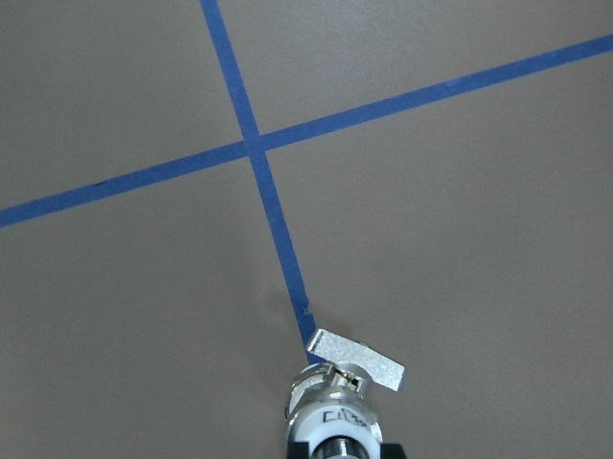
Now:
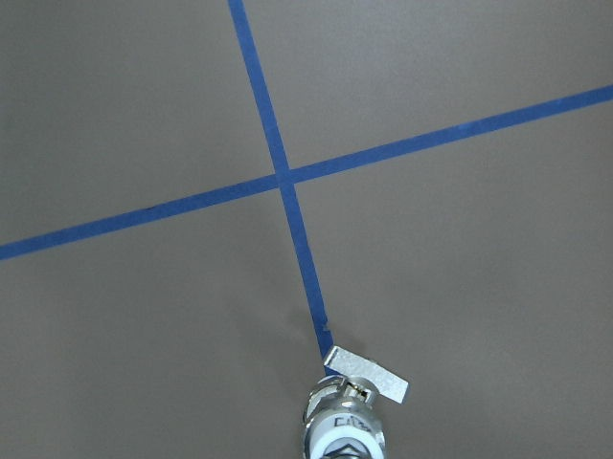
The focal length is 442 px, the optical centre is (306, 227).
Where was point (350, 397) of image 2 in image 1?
[339, 386]
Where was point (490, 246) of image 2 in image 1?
[485, 213]
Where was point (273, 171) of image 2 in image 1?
[241, 137]
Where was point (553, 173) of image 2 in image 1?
[549, 132]
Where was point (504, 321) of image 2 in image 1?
[503, 296]
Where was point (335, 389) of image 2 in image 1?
[321, 379]
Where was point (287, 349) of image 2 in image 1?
[264, 338]
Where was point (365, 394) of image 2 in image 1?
[356, 382]
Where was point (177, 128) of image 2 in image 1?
[129, 91]
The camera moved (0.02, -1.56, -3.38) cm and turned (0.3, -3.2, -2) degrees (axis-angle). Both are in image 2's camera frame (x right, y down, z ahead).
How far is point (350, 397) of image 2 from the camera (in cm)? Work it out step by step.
Match in image 1: (339, 386)
Lens distortion: small
Corrected for the turn = (339, 386) rotated by (-0.3, 3.2, 2) degrees = (358, 391)
Shift in x = 358 - 350 = 8 px, too small to triangulate
Depth by eye ~ 23.1 cm
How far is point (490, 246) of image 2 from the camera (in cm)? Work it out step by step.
Match in image 1: (485, 213)
Lens distortion: small
Corrected for the turn = (485, 213) rotated by (-0.3, 3.2, 2) degrees = (515, 222)
Shift in x = 515 - 490 = 25 px
Pixels from centre = 515 - 306 = 209 px
Depth = (focal length * move right - pixels from centre * move ahead) / shift = (442 * 0.02 - 209 * (-3.38)) / 25 = (8.84 - (-706.42)) / 25 = 715.26 / 25 = 28.6 cm
